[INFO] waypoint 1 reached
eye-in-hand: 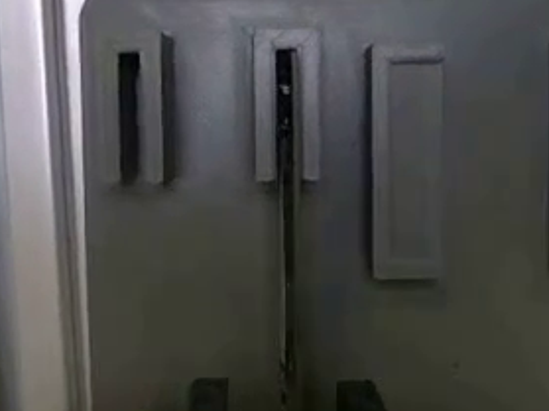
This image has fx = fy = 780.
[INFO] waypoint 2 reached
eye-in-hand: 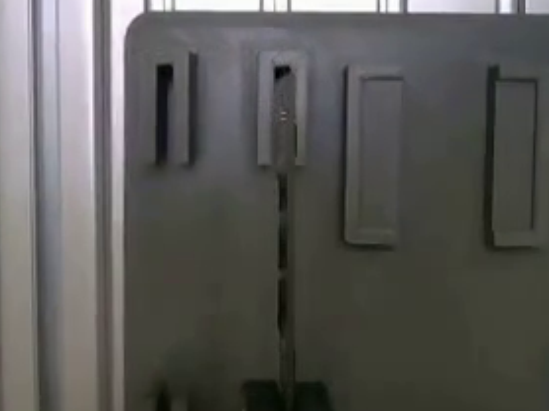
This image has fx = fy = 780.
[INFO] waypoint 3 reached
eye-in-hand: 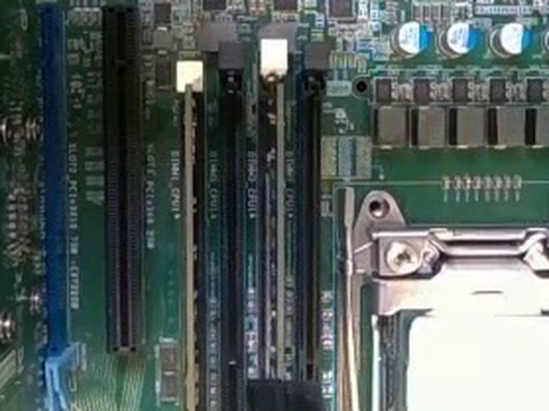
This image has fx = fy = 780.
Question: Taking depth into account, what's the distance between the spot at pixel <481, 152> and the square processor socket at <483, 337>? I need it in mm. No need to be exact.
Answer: 49

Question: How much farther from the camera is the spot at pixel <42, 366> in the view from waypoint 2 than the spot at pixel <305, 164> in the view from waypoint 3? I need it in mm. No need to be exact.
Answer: 67

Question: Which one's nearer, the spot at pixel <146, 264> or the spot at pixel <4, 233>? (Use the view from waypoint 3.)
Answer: spot at pixel <4, 233>

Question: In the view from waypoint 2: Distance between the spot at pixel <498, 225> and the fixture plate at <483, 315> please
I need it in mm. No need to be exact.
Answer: 32

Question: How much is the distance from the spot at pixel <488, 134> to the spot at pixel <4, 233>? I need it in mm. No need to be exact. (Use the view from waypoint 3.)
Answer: 124

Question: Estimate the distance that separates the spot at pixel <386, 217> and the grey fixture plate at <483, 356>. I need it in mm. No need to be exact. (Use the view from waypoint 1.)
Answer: 47

